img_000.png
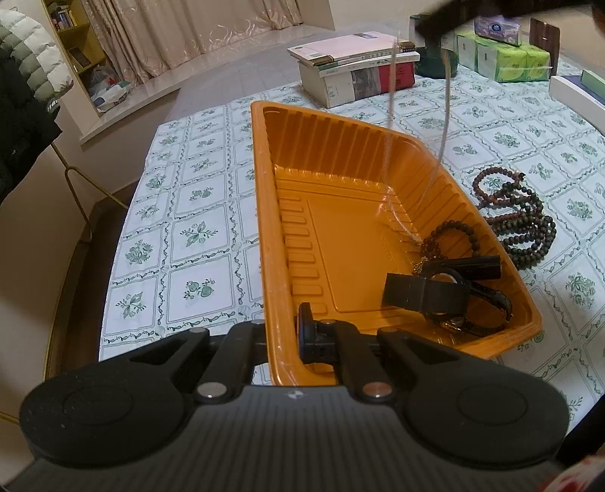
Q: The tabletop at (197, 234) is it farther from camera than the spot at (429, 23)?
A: Yes
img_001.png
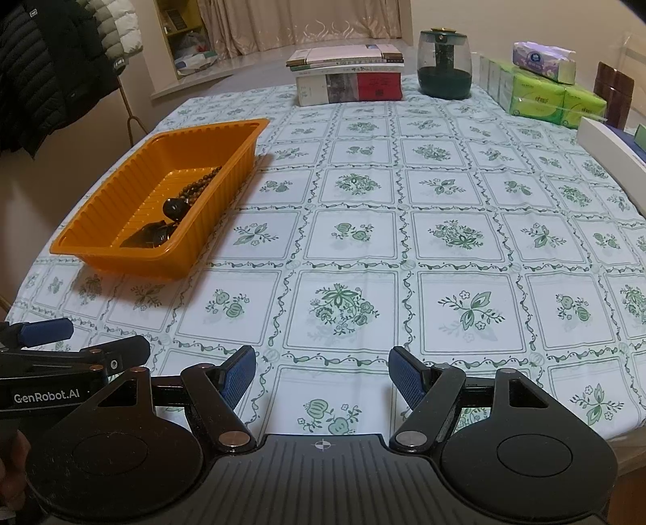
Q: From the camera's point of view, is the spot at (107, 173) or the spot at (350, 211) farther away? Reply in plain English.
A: Comparing the spot at (350, 211) with the spot at (107, 173), the object at greater depth is the spot at (107, 173).
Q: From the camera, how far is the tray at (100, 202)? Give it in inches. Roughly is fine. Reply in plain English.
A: The z-distance from the camera to the tray at (100, 202) is 12 inches.
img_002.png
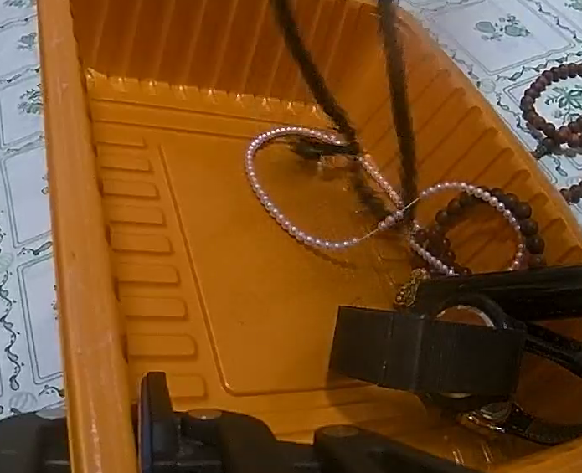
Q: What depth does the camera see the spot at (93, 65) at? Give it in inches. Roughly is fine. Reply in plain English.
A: The spot at (93, 65) sits 11 inches from the camera.
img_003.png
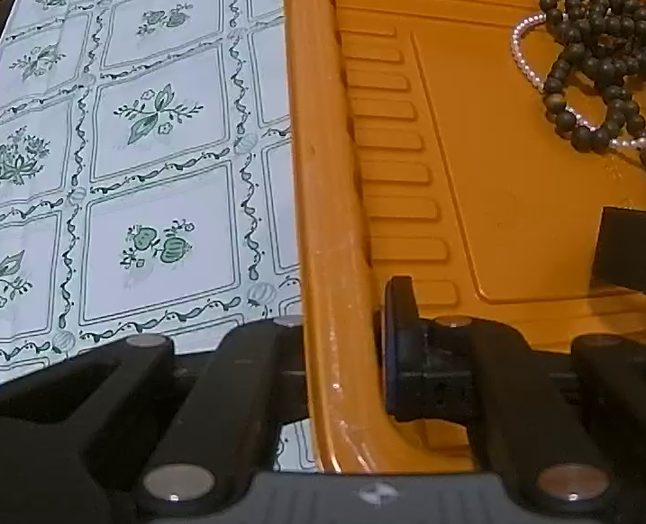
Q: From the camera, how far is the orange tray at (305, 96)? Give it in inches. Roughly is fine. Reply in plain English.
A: From the lens, the orange tray at (305, 96) is about 6 inches away.
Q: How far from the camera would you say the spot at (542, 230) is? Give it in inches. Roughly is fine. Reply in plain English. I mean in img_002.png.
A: From the lens, the spot at (542, 230) is about 10 inches away.
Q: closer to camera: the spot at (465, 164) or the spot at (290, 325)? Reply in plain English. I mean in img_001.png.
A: From the camera's viewpoint, the closer of the spot at (465, 164) and the spot at (290, 325) is the spot at (290, 325).
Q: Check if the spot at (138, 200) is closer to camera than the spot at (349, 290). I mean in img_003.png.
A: No
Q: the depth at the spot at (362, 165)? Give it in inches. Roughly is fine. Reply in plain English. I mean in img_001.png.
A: The camera is separated from the spot at (362, 165) by 15 inches.
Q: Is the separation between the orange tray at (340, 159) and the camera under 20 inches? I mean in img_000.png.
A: Yes
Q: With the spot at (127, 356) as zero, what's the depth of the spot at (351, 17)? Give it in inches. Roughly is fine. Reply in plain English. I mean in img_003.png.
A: The camera's distance to the spot at (351, 17) is greater than its distance to the spot at (127, 356) by 7 inches.
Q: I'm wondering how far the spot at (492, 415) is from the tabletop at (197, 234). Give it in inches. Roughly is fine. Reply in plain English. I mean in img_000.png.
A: Measured in 3D, the distance from the tabletop at (197, 234) to the spot at (492, 415) is 14 inches.
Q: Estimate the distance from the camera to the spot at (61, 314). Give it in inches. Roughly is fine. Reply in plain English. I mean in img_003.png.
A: Along the camera's viewing axis, the spot at (61, 314) is 12 inches out.
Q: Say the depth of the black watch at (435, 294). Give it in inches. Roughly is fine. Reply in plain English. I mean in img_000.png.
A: The camera sees the black watch at (435, 294) at a depth of 7 inches.
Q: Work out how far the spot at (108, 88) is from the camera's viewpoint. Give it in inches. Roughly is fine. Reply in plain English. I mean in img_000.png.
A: By my estimate, the spot at (108, 88) is 54 inches from the camera.
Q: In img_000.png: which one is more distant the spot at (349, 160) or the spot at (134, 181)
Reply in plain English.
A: Between the spot at (349, 160) and the spot at (134, 181), the more distant from the lens is the spot at (134, 181).
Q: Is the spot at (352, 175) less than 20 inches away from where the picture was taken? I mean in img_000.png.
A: Yes
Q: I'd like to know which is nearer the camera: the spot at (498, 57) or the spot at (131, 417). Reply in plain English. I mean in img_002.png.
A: Between the spot at (498, 57) and the spot at (131, 417), the one closer to the camera is the spot at (131, 417).
